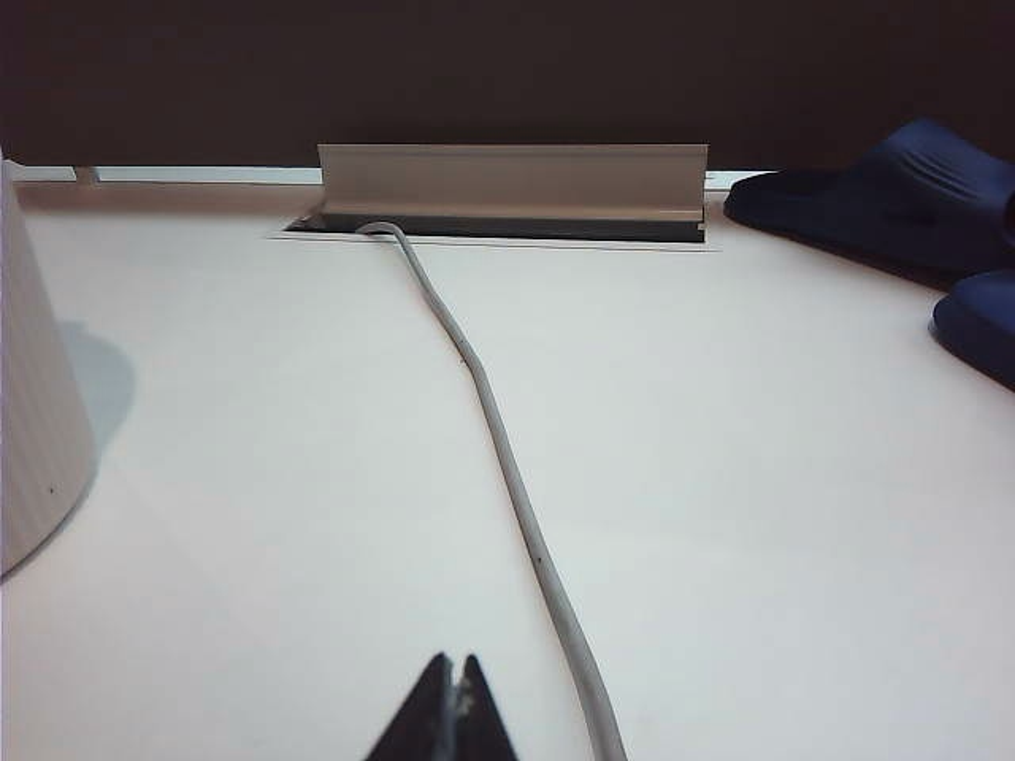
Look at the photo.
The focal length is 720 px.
> The length of the raised white cover seen at (x=511, y=181) is what?
(A) 77.9 centimeters
(B) 53.8 centimeters
(C) 112.9 centimeters
(D) 37.1 centimeters
D
> Determine whether the raised white cover seen at (x=511, y=181) is wider than 4 centimeters.
(A) No
(B) Yes
B
> In the actual world, the raised white cover seen at (x=511, y=181) is how far from the table seen at (x=762, y=525)?
(A) 21.8 centimeters
(B) 46.5 centimeters
B
> Compare the depth of the raised white cover seen at (x=511, y=181) and the trash can seen at (x=32, y=430). Which is farther?
(A) the raised white cover
(B) the trash can
A
